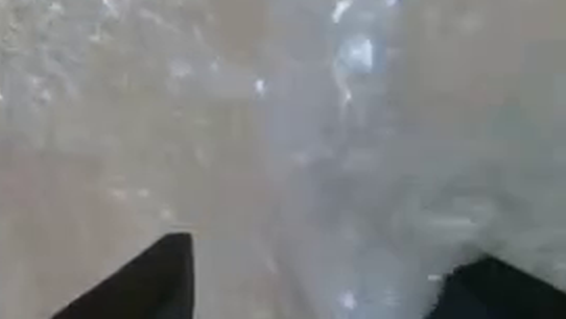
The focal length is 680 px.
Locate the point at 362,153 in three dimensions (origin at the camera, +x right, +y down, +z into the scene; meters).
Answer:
(0.025, -0.002, 0.216)

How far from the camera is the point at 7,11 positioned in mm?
214

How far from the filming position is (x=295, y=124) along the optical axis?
216 millimetres

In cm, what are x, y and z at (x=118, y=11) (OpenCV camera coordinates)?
(-5.3, -4.8, 21.5)

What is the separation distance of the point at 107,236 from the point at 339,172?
0.250ft

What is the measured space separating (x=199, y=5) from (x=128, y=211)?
0.070m

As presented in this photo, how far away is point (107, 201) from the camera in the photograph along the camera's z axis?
0.698 feet

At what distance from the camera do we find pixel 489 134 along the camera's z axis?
218 mm

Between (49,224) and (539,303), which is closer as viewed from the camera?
(539,303)

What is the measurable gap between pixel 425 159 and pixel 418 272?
0.036 meters

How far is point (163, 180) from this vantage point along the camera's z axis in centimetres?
21.4

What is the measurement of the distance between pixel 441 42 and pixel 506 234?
0.065 m

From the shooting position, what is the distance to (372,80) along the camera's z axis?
217 millimetres

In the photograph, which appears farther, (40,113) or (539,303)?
(40,113)

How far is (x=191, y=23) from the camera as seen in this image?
0.215m

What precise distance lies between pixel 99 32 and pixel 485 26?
0.407ft

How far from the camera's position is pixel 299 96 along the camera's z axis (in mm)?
216

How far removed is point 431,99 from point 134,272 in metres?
0.151

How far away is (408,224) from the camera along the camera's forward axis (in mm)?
217

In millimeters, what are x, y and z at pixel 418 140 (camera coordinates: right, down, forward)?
(43, -6, 217)

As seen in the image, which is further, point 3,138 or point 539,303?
point 3,138
